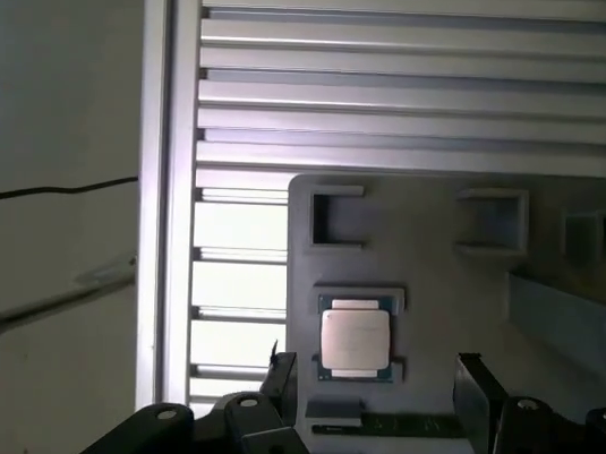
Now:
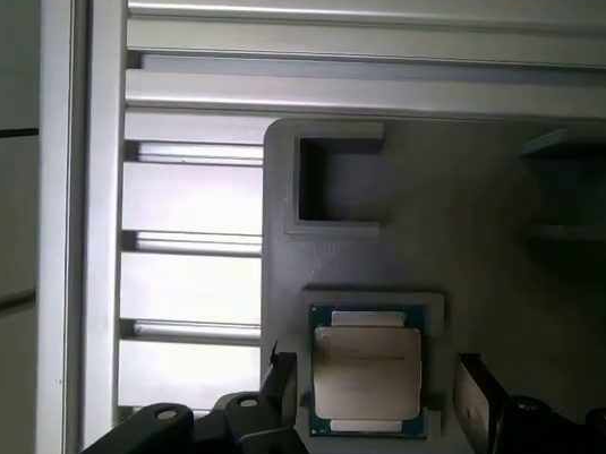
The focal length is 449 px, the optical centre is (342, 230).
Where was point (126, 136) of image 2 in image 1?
[196, 184]
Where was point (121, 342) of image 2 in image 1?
[192, 321]
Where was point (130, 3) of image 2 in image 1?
[200, 97]
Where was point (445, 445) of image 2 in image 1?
[407, 388]
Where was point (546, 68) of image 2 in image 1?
[473, 140]
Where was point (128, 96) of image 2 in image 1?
[198, 158]
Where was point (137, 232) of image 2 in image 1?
[202, 248]
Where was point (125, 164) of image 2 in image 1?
[196, 203]
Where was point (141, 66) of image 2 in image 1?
[206, 138]
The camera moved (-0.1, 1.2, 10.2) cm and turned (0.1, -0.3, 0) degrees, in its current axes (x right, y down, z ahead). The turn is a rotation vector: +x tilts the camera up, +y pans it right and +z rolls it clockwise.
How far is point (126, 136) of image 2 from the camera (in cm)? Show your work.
Same point in image 1: (196, 184)
Lens distortion: small
Without the rotation = (196, 184) rotated by (-0.1, 0.3, 0) degrees = (199, 185)
Shift in x = 199 - 126 = 73 px
Pixels from centre = 199 - 342 = -143 px
Depth = (focal length · move right - pixels from centre · move ahead) / shift = (449 · (-0.1) - (-143) · 10.2) / 73 = (-44.9 - (-1458.6)) / 73 = 1413.7 / 73 = 19.4 cm
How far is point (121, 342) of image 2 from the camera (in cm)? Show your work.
Same point in image 1: (192, 321)
Lens distortion: small
Without the rotation = (192, 321) rotated by (-0.1, 0.3, 0) degrees = (195, 322)
Shift in x = 195 - 121 = 74 px
Pixels from centre = 195 - 342 = -147 px
Depth = (focal length · move right - pixels from centre · move ahead) / shift = (449 · (-0.1) - (-147) · 10.2) / 74 = (-44.9 - (-1499.4)) / 74 = 1454.5 / 74 = 19.7 cm
